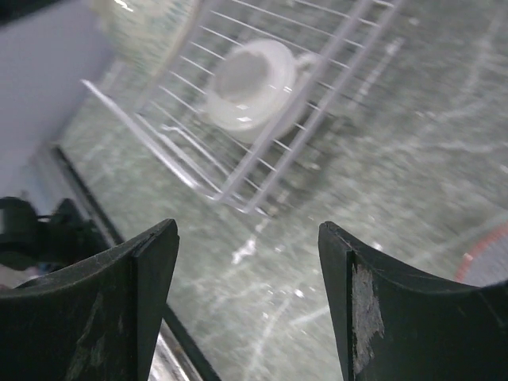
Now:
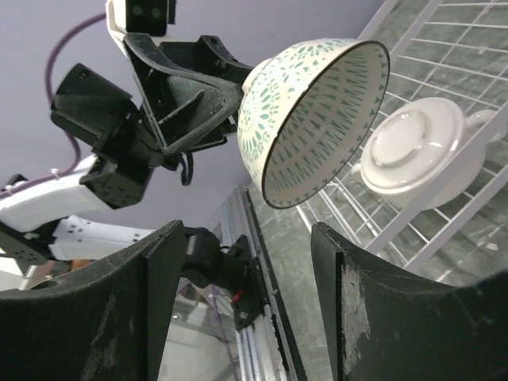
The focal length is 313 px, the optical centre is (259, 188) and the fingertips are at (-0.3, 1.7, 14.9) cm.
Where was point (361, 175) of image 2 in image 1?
[209, 114]
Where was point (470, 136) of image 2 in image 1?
[299, 75]
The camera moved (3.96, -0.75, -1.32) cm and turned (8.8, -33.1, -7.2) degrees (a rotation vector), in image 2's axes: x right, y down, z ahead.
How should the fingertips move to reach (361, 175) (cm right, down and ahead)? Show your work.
In image 1: (209, 114)
Lens distortion: small
With the camera's turn undone = (209, 114) rotated by (-8.8, 33.1, 7.2) degrees = (405, 167)
Disparity in x = 405 − 361 = 44 px
Pixels from centre = 405 − 259 = 146 px
Depth = (focal length × move right − pixels from centre × move ahead) ÷ disparity = (313 × 3.96 − 146 × (-1.32)) ÷ 44 = (1239.48 − (-192.72)) ÷ 44 = 1432.2 ÷ 44 = 32.6 cm
Right of the camera = (x − centre x) × depth ÷ focal length = (361 − 259) × 32.6 ÷ 313 = 10.6 cm
Down from the camera = (y − centre y) × depth ÷ focal length = (175 − 188) × 32.6 ÷ 313 = -1.4 cm
From the fingertips = (right, down, depth) − fingertips = (10.6, -1.4, 32.6) − (-0.3, 1.7, 14.9) = (10.9, -3.1, 17.7) cm
Between the fingers? no
